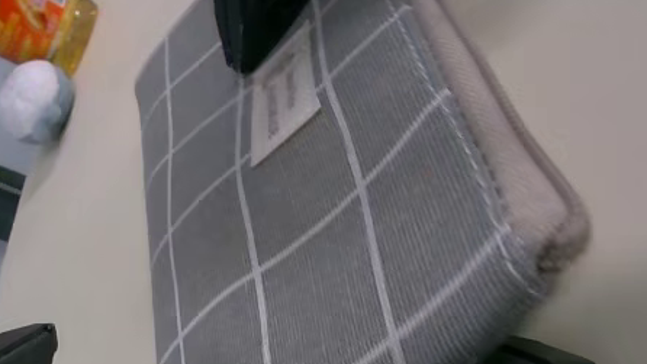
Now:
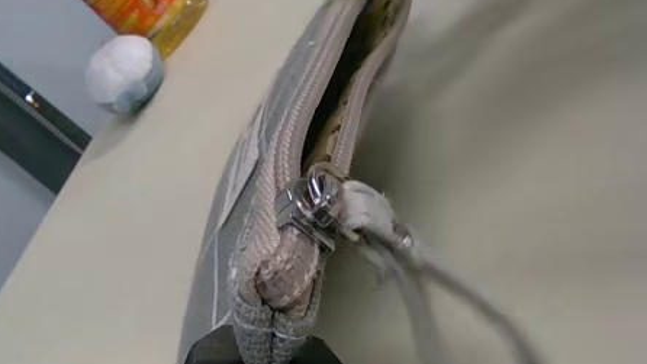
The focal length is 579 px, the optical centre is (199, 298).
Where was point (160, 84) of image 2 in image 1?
[73, 102]
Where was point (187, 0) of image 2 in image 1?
[76, 11]
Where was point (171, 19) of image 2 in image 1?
[66, 35]
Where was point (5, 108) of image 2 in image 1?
out of view
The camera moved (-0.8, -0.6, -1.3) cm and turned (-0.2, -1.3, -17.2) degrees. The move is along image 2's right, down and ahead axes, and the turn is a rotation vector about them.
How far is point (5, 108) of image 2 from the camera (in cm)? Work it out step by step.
In image 1: out of view, so can't triangulate
Depth by eye: about 85.6 cm
